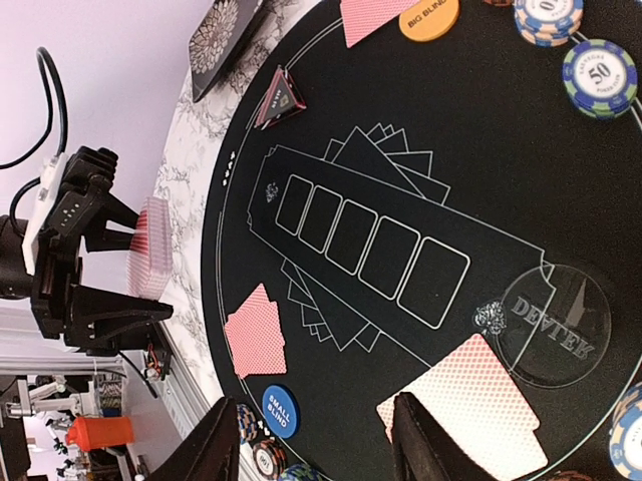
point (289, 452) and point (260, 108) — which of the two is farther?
point (260, 108)

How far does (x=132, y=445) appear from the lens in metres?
0.707

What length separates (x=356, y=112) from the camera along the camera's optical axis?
246 millimetres

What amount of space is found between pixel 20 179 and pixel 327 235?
2.066ft

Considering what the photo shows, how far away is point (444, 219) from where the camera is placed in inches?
7.41

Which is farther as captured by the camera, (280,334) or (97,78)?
(97,78)

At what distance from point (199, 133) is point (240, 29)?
164 millimetres

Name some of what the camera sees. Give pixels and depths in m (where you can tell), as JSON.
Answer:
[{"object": "clear round dealer disc", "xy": [555, 321]}, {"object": "blue small-blind button", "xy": [279, 411], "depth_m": 0.273}]

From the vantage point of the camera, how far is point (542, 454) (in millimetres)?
125

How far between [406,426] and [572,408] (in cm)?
11.3

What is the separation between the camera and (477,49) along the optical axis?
0.573ft

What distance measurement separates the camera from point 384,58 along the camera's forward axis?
22.9 centimetres

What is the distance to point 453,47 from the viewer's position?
187 millimetres

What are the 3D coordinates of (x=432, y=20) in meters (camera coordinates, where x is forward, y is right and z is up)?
(0.195, 0.082, 0.149)

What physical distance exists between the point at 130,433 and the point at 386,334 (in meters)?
0.838

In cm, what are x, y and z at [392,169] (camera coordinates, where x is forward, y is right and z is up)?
(21.9, 5.2, 4.4)

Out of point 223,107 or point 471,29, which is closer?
point 471,29

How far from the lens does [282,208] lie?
301 mm
